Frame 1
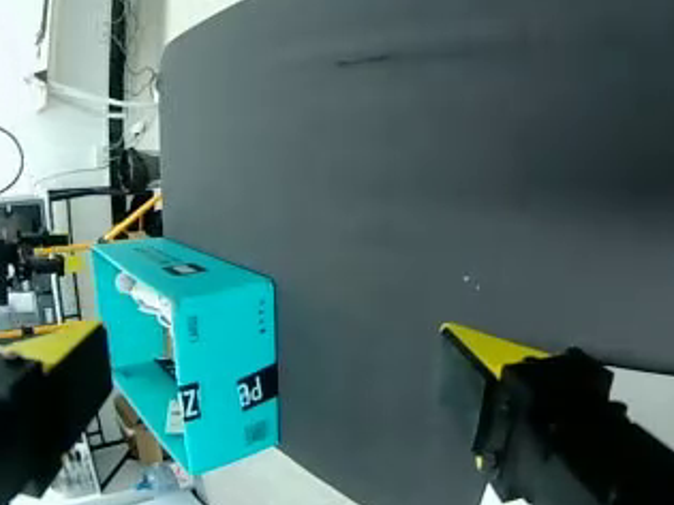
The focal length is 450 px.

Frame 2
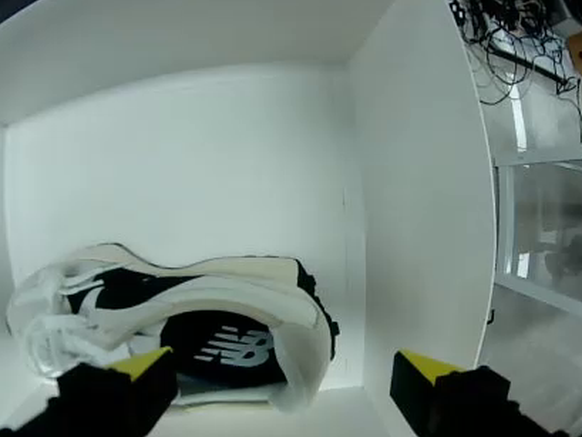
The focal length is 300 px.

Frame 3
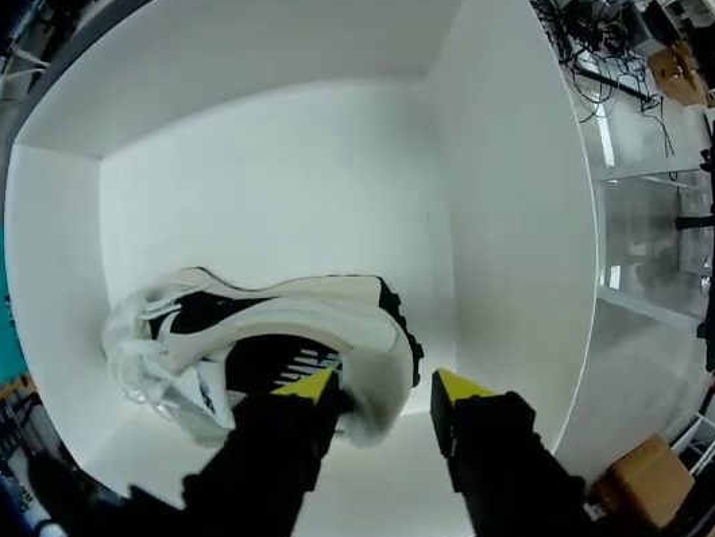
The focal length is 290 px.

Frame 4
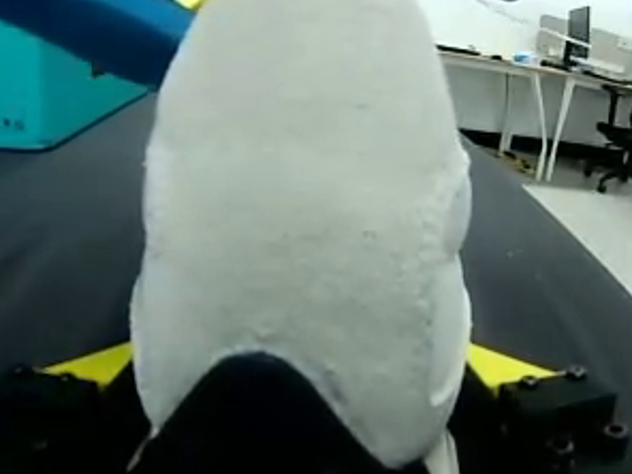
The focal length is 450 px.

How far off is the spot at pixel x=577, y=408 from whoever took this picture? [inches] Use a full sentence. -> In this image, the depth of the spot at pixel x=577, y=408 is roughly 2.6 in.
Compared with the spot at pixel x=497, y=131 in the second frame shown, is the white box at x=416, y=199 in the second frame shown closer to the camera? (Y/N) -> Y.
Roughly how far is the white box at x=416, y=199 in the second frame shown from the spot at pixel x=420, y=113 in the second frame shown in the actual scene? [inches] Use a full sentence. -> Between the white box at x=416, y=199 in the second frame shown and the spot at pixel x=420, y=113 in the second frame shown, the distance is 2.0 in.
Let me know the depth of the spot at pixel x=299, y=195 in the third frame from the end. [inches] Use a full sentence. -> The camera depth at the spot at pixel x=299, y=195 in the third frame from the end is 9.4 in.
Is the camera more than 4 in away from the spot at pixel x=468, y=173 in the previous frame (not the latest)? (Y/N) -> Y.
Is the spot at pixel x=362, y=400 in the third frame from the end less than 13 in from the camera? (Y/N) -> Y.
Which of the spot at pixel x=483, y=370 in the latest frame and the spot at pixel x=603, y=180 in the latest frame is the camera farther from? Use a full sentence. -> Ranking the spot at pixel x=483, y=370 in the latest frame and the spot at pixel x=603, y=180 in the latest frame by depth, the farther comes out as the spot at pixel x=603, y=180 in the latest frame.
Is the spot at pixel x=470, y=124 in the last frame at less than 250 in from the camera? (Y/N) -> Y.
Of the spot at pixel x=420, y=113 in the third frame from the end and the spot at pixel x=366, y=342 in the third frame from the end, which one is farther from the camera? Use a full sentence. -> Comparing how far the spot at pixel x=366, y=342 in the third frame from the end and the spot at pixel x=420, y=113 in the third frame from the end are from the camera, the farther is the spot at pixel x=366, y=342 in the third frame from the end.
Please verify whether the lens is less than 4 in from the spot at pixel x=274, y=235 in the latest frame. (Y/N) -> Y.
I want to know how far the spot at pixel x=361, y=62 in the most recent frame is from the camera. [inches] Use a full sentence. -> The estimated depth of the spot at pixel x=361, y=62 in the most recent frame from the camera is 2.5 in.
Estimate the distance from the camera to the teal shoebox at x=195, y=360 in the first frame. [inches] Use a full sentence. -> The teal shoebox at x=195, y=360 in the first frame appears at a camera distance of 21.7 in.
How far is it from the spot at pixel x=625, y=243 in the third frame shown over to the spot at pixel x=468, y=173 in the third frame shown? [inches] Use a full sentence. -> distance from the spot at pixel x=625, y=243 in the third frame shown to the spot at pixel x=468, y=173 in the third frame shown is roughly 56.5 in
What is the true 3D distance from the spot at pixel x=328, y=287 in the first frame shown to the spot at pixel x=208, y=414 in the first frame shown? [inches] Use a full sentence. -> The distance from the spot at pixel x=328, y=287 in the first frame shown to the spot at pixel x=208, y=414 in the first frame shown is 9.7 in.
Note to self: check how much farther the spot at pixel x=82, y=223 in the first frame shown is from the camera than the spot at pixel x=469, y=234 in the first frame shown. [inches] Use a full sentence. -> The additional distance from the camera to the spot at pixel x=82, y=223 in the first frame shown, beyond the spot at pixel x=469, y=234 in the first frame shown, is 100.4 in.
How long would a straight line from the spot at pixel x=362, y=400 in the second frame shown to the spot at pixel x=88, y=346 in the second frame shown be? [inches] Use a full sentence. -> distance from the spot at pixel x=362, y=400 in the second frame shown to the spot at pixel x=88, y=346 in the second frame shown is roughly 8.7 in
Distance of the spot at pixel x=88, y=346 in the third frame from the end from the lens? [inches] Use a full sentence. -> Relative to the camera, the spot at pixel x=88, y=346 in the third frame from the end sits at a depth of 5.3 in.
